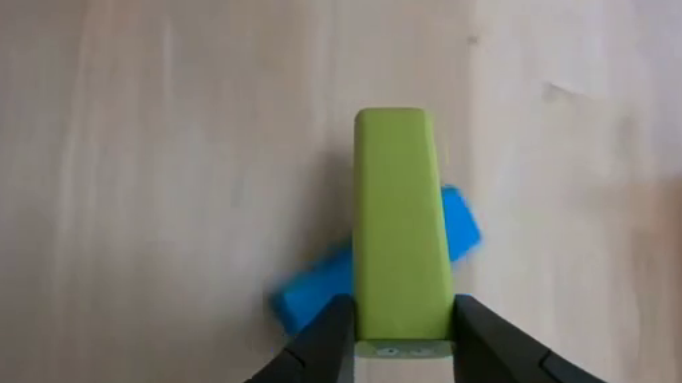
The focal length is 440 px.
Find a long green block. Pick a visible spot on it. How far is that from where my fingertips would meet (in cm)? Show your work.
Where the fingertips would meet: at (403, 311), depth ≈ 10.9 cm
Long green block: at (398, 222), depth ≈ 11.2 cm
Ahead = object depth - fingertip depth = 11.2 - 10.9 = 0.3 cm
Right of the fingertips ≈ -0.1 cm
Down from the fingertips ≈ -2.2 cm
Total distance = sqrt(ahead^2 + right^2 + down^2) = sqrt(0.3^2 + (-0.1)^2 + (-2.2)^2) = 2.2 cm
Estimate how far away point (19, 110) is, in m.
0.109
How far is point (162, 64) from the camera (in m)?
0.127
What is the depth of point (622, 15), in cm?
25.3
